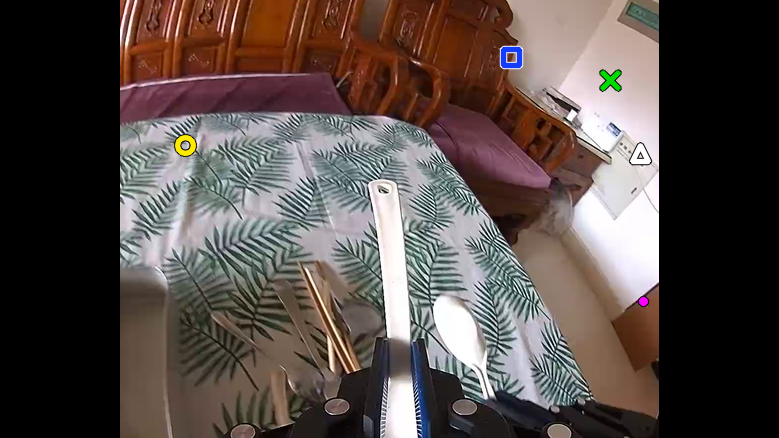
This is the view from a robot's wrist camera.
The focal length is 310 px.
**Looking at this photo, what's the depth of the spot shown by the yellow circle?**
~16.5 in.

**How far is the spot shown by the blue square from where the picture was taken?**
~52.6 in.

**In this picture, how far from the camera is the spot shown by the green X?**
~51.9 in.

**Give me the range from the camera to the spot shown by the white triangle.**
~46.9 in.

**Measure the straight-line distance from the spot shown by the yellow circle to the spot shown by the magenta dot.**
~73.7 in.

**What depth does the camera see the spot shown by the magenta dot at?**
~44.7 in.

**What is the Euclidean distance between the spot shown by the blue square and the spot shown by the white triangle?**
~33.2 in.

